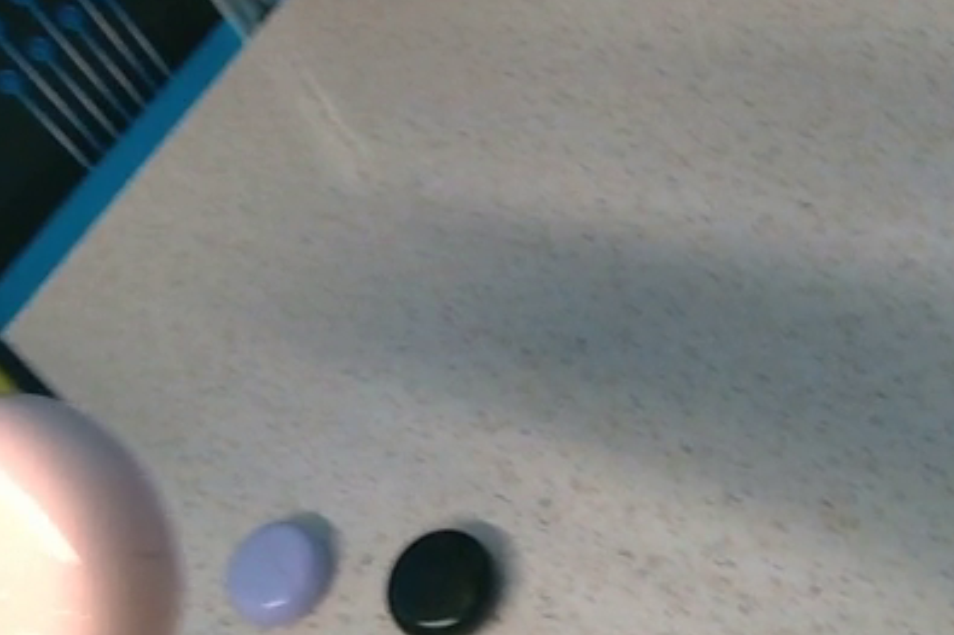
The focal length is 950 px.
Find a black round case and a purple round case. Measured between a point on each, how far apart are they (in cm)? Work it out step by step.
Black round case: pixel (443, 585), depth ≈ 38.3 cm
Purple round case: pixel (276, 573), depth ≈ 42.4 cm
Offset across the image ≈ 7.3 cm
Depth offset = 42.4 - 38.3 = 4.1 cm
Straight-line distance = √(offset across the image² + depth offset²) = √(7.3² + 4.1²) = 8.4 cm
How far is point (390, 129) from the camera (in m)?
0.620
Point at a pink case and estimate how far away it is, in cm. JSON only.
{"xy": [22, 542], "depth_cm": 11.9}
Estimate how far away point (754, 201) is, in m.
0.451
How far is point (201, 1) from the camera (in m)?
0.832
